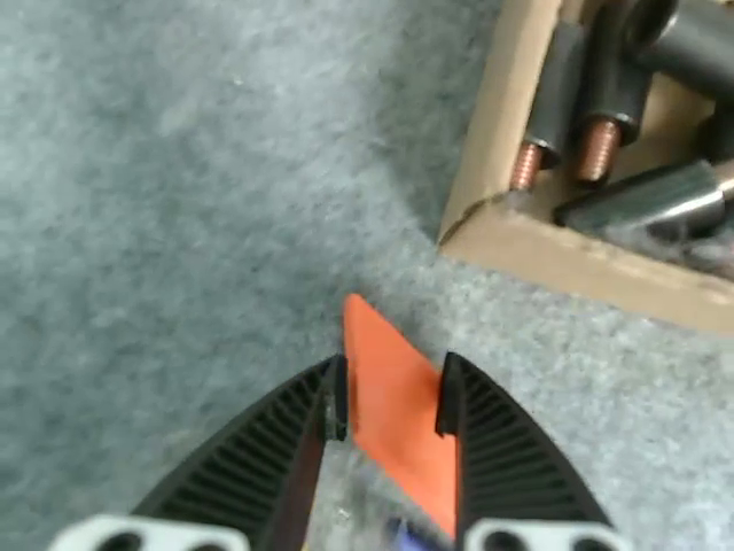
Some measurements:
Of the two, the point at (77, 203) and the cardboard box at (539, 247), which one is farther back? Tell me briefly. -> I'd go with the point at (77, 203).
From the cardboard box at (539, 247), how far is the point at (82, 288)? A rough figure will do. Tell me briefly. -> That's roughly 111 mm.
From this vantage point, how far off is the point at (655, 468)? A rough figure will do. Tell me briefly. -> 133 mm.
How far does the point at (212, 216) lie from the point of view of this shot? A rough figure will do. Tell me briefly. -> 136 mm from the camera.
